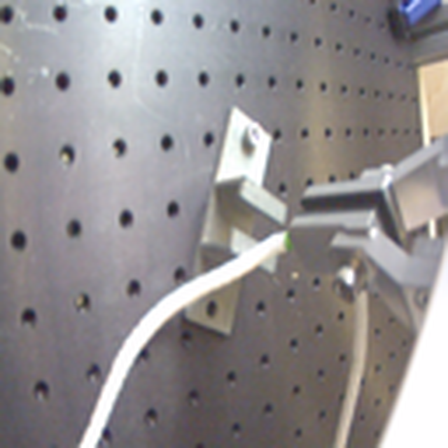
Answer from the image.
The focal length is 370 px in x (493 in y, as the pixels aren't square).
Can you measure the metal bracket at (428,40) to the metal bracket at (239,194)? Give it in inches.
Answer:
That's roughly 11.7 inches.
